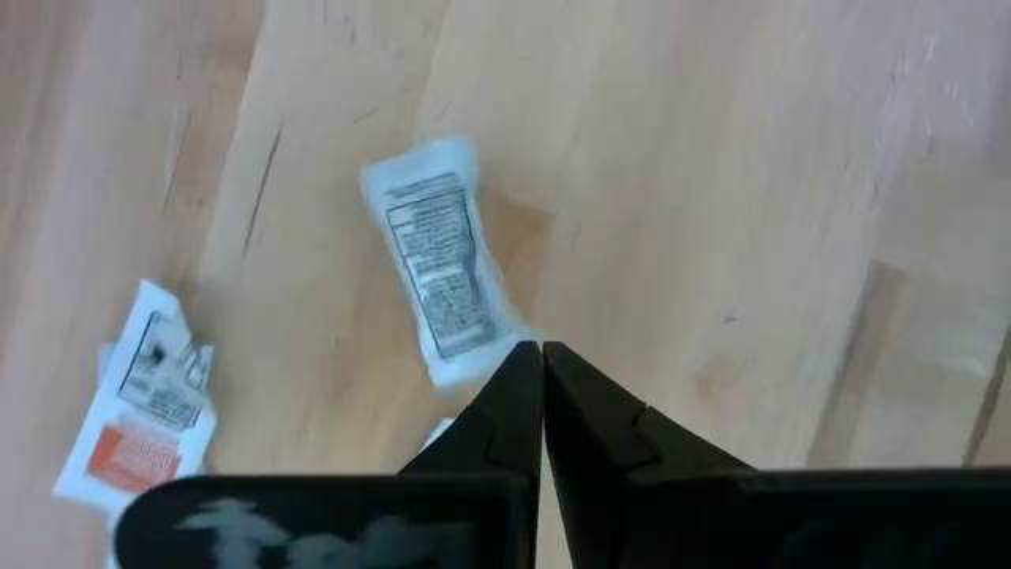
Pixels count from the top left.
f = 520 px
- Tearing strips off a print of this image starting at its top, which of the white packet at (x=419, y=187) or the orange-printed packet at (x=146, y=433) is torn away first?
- the white packet
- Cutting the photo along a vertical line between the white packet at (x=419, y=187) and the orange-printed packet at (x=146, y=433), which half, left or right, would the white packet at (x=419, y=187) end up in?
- right
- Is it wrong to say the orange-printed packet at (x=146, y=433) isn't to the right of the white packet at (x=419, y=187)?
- no
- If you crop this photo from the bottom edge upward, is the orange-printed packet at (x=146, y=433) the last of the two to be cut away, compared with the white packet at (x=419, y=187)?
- no
